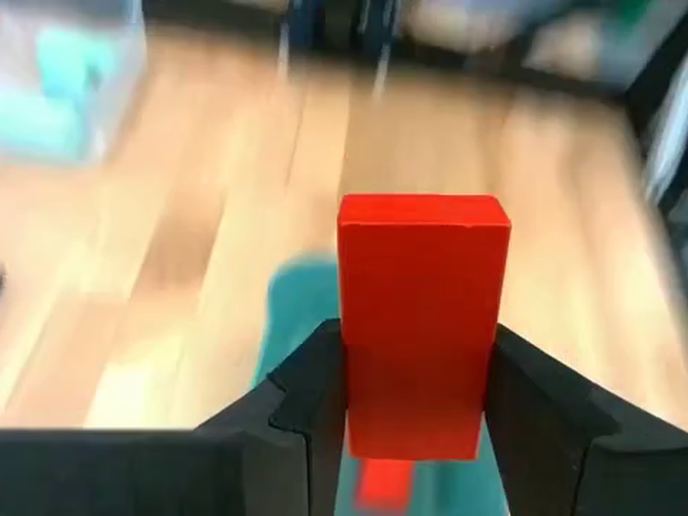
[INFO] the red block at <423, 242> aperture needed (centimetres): 3.0
